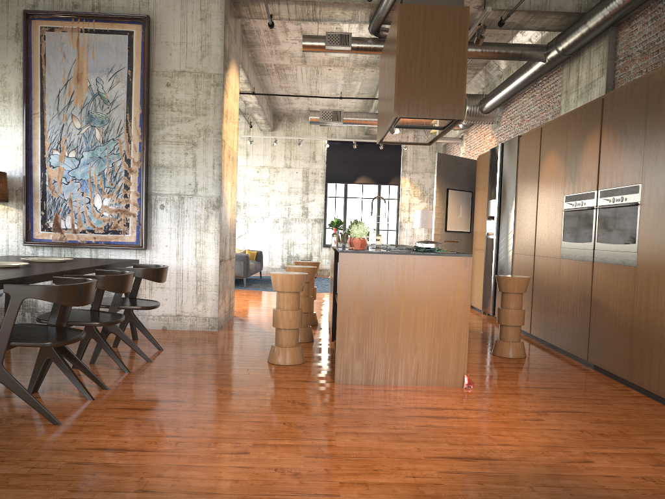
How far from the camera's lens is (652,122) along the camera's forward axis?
534 centimetres

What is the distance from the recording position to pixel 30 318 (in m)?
7.94

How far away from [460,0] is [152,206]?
4.75m

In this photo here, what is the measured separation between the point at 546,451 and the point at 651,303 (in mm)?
2246

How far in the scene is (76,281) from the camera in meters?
4.61

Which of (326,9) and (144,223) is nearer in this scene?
(144,223)

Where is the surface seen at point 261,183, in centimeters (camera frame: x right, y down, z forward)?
(-234, -278, 1895)

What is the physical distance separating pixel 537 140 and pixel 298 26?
5.19m

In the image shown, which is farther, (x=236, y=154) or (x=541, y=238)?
(x=236, y=154)

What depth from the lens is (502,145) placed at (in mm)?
9727

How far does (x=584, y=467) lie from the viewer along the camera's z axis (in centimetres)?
361

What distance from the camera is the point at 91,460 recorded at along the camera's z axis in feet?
11.3

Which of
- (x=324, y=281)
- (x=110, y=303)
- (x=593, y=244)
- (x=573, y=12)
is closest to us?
(x=110, y=303)

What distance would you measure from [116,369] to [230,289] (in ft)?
11.2

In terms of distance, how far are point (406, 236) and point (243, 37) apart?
9429mm

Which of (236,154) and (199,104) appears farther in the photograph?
(236,154)

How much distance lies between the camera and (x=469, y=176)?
12.5 metres

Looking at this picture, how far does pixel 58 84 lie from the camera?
25.3 ft

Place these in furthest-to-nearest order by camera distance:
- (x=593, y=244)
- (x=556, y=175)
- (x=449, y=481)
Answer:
(x=556, y=175) > (x=593, y=244) > (x=449, y=481)

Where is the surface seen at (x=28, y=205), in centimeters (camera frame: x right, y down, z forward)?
(-414, -85, 785)

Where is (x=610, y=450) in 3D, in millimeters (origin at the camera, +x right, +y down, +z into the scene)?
(1889, 1242, 3917)

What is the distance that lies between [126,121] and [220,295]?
266 centimetres

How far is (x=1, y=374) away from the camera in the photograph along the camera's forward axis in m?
3.95
